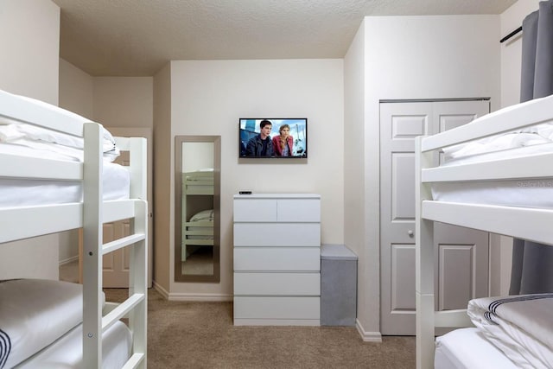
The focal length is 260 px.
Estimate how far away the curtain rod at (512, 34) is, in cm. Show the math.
Edges: (499, 42), (522, 27)
Real size: about 20.0 cm
Size in the image = sqrt((522 - 499)^2 + (42 - 27)^2) = 27 px
Depth = focal length * real size / size in the image = 260 * 20.0 / 27 = 192.6 cm
